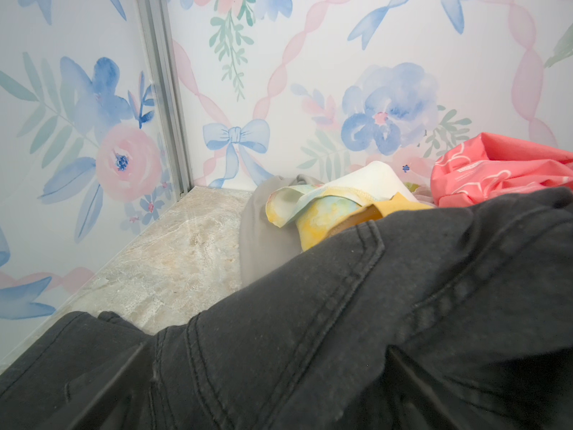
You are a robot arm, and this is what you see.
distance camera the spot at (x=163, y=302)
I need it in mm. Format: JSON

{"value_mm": 252}

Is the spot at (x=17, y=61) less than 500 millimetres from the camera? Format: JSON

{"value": true}

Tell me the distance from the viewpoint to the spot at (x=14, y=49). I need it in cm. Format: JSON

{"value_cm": 22.2}

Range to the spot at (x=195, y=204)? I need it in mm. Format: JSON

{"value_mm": 433}

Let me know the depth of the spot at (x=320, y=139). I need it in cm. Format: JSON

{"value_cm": 46.4}

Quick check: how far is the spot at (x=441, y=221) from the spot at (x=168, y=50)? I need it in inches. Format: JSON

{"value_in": 19.6}

